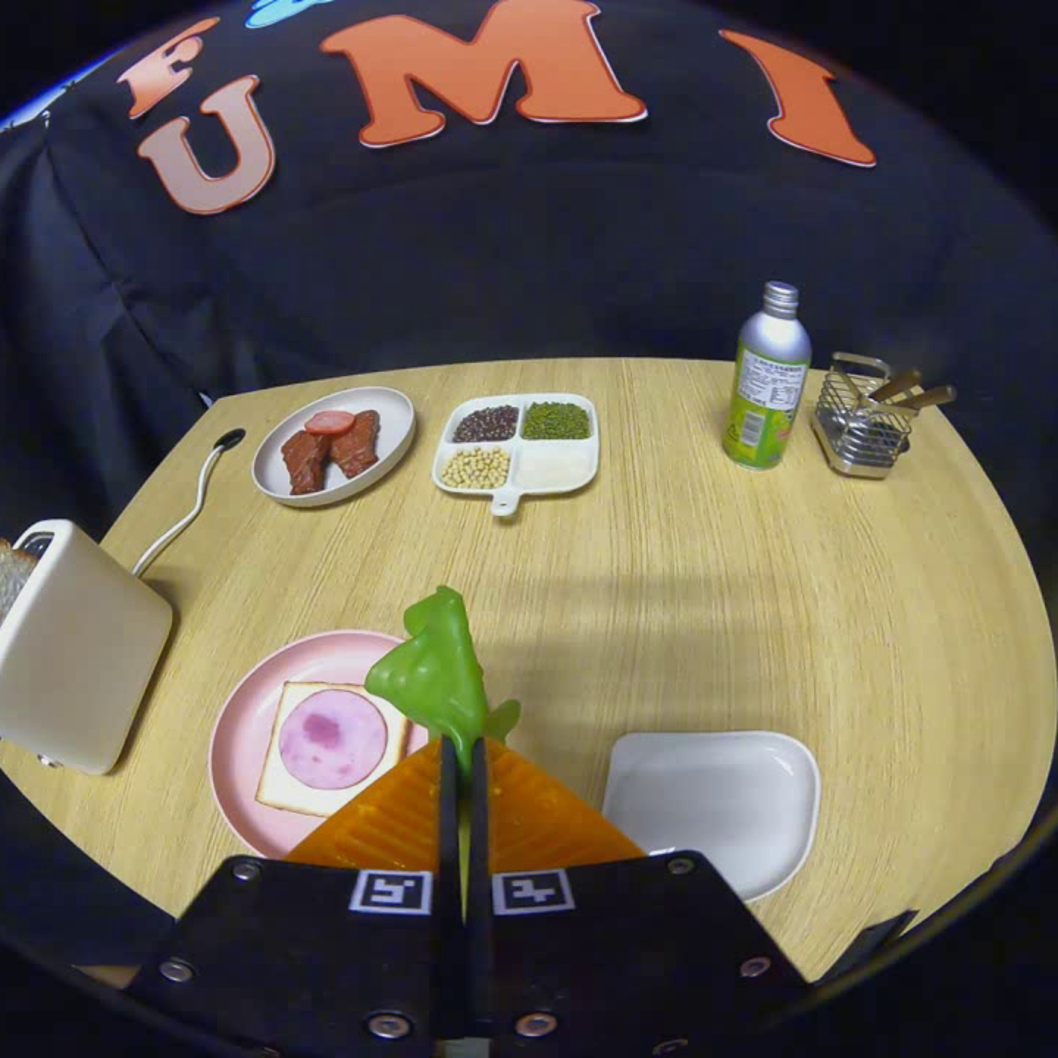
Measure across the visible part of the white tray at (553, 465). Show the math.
Real size ≈ 16.3 cm
Edges: (436, 458), (599, 451)
Apparent size = sqrt((599 - 436)^2 + (458 - 451)^2) = 163 px
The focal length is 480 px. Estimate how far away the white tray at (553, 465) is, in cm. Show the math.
Depth = focal length * real size / apparent size = 480 * 16.3 / 163 = 48.0 cm
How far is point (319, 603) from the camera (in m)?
0.411
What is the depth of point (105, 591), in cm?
33.3
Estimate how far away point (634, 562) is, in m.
0.365
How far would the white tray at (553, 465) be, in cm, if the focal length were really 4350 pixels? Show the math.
Depth = focal length * real size / apparent size = 4350 * 16.3 / 163 = 435.0 cm
